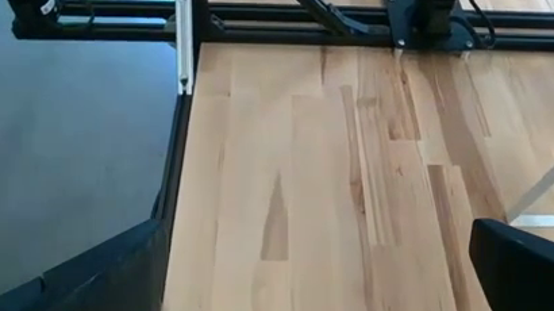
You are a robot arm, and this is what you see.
(1) Find out if the spot at (327,310) is farther than 20 centimetres from the camera
Answer yes or no.
Solution: yes
(2) At what distance from the camera does the spot at (277,31) appear (cm)? A rough figure will do.
Solution: 70
(3) Please tell me the depth of the spot at (70,10) as seen from the camera. I need it in cm. A rough figure will do.
Solution: 72
(4) Please determine how far apart the spot at (70,10) and the spot at (277,31) are. I need it in cm. A rough figure will do.
Solution: 34
(5) The spot at (235,158) — depth (cm)? A rough figure will do.
Solution: 58
(6) Let me check the distance from the spot at (319,6) to the spot at (30,114). I need it in cm. A rough figure will do.
Solution: 147
